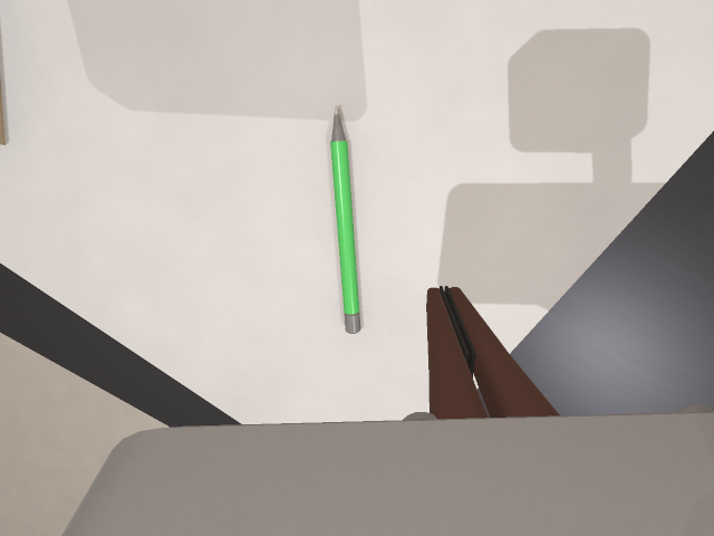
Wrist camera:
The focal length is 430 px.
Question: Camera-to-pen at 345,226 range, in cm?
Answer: The camera depth at the pen at 345,226 is 22.5 cm.

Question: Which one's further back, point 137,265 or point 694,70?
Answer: Depth comparison of point 137,265 and point 694,70: the farther is point 137,265.

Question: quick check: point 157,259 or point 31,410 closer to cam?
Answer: Of point 31,410 and point 157,259, the one nearer the lens is point 157,259.

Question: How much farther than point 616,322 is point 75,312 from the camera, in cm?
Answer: The additional distance from the camera to point 75,312, beyond point 616,322, is 4.1 cm.

